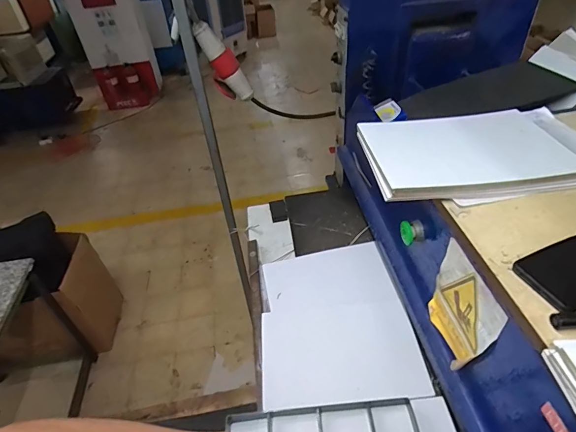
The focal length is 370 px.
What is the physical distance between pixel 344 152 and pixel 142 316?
155.2 cm

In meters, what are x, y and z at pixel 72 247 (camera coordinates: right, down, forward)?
(-1.013, 0.147, 1.717)

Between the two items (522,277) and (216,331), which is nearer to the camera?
(522,277)

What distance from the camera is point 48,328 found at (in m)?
1.69

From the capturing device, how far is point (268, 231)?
1.01 meters

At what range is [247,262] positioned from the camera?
3.023 feet

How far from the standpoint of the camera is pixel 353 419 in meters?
0.60

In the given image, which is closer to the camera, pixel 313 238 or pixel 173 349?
pixel 313 238

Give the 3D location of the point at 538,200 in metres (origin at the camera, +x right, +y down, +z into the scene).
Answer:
(0.353, -0.021, 0.515)

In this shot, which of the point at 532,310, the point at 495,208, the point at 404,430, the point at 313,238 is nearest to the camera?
the point at 532,310

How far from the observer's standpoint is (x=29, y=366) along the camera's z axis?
1755 millimetres

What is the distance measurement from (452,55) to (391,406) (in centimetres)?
79.0

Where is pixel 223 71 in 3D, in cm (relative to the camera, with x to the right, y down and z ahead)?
(-17.6, -39.5, 99.7)

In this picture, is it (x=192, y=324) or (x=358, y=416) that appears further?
(x=192, y=324)

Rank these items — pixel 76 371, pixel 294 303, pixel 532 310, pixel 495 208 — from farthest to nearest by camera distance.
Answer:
pixel 76 371, pixel 294 303, pixel 495 208, pixel 532 310

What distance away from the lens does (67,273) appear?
1.60 metres

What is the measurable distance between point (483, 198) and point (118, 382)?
5.757 feet

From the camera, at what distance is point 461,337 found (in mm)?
508

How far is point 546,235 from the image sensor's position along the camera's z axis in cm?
46.5

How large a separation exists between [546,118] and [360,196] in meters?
0.39

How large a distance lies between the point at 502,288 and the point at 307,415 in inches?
15.06

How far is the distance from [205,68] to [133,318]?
1.48 meters

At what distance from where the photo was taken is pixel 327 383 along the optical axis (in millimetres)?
778
